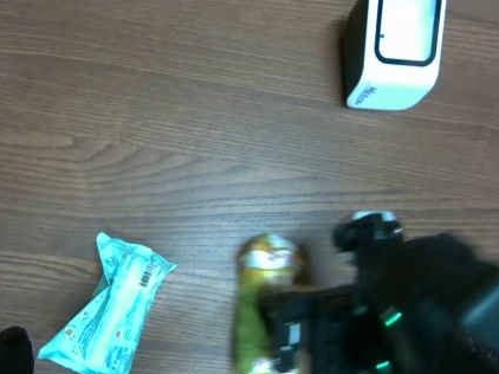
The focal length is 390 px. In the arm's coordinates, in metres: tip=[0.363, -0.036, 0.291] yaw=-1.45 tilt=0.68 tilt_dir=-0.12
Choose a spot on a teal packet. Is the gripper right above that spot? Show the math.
Teal packet: at (92, 347)
Spot straight below the gripper: (169, 306)
Offset right in the picture ≈ -0.068 m
Offset up in the picture ≈ -0.034 m
Picture right, in the arm's axes = (cos(yaw), sin(yaw)) = (cos(-1.45), sin(-1.45)) = (0.121, -0.993)
Picture up, in the arm's axes = (-sin(yaw), cos(yaw)) = (0.993, 0.121)
Move = offset right × picture right + offset up × picture up = -0.068 × (0.121, -0.993) + (-0.034) × (0.993, 0.121) = (-0.042, 0.063) m
Goal = tip + move = (0.363, -0.036) + (-0.042, 0.063) = (0.321, 0.027) m
Length of the move = √((-0.042)² + 0.063²) = 0.076 m
Lined up (within 0.02 m)? 0.076 ≥ 0.02, so no
